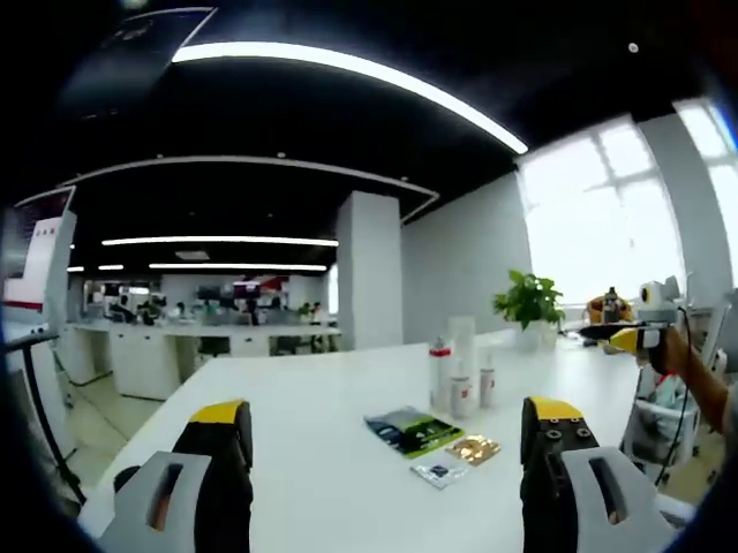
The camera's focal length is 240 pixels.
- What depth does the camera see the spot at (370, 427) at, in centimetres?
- Somewhere near 38.5 centimetres.
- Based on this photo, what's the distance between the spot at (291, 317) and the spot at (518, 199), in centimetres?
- 369.1 centimetres
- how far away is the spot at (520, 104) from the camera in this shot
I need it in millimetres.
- Maybe 1590 millimetres.
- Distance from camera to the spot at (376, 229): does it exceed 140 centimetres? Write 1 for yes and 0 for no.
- 1
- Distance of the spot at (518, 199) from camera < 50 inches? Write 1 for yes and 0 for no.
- 0
